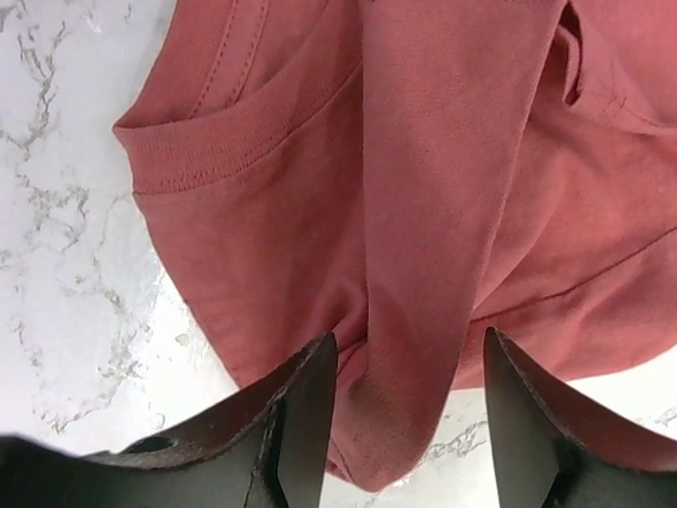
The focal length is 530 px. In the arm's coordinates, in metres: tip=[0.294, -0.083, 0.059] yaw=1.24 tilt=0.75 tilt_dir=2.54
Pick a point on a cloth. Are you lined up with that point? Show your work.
Cloth: pixel (404, 154)
Spot straight below the gripper: (407, 346)
Error right in the picture ≈ 0.001 m
Error up in the picture ≈ 0.053 m
Picture right, in the arm's axes = (cos(yaw), sin(yaw)) = (cos(1.24), sin(1.24)) = (0.325, 0.946)
Picture up, in the arm's axes = (-sin(yaw), cos(yaw)) = (-0.946, 0.325)
Move = error right × picture right + error up × picture up = 0.001 × (0.325, 0.946) + 0.053 × (-0.946, 0.325) = (-0.050, 0.018) m
Goal = tip + move = (0.294, -0.083) + (-0.050, 0.018) = (0.244, -0.065) m
Length of the move = √((-0.050)² + 0.018²) = 0.053 m
Lined up (within 0.02 m)? 0.053 ≥ 0.02, so no
